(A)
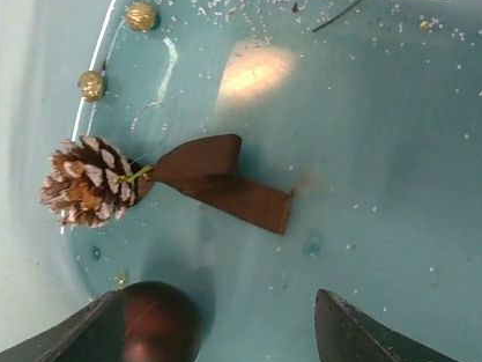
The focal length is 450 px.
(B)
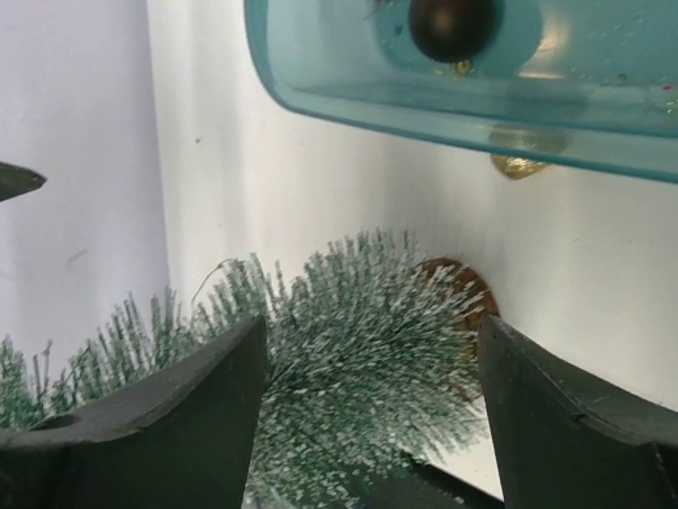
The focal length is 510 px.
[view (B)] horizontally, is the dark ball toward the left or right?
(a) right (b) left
a
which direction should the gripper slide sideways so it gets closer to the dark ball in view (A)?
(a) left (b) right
a
